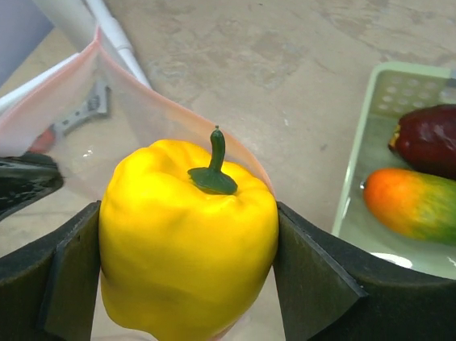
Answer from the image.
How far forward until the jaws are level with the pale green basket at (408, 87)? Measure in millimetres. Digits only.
196
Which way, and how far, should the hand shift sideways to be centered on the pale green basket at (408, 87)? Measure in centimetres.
right: 21
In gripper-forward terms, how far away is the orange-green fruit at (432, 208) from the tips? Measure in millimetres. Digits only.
87
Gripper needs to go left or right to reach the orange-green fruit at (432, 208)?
right
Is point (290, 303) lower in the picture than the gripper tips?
yep
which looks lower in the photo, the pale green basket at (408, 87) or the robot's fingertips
the robot's fingertips
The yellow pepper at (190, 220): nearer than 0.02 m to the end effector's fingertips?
nope
